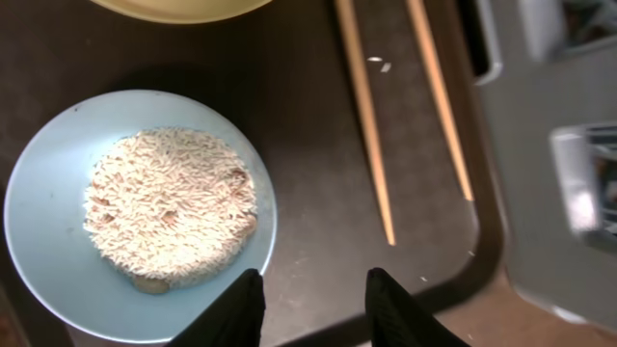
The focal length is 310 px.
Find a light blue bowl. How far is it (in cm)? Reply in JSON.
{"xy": [73, 280], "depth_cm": 15.6}
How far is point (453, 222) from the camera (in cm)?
21.5
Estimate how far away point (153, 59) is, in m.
0.18
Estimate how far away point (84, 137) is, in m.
0.16
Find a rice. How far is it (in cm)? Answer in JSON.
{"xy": [172, 208], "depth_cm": 17.7}
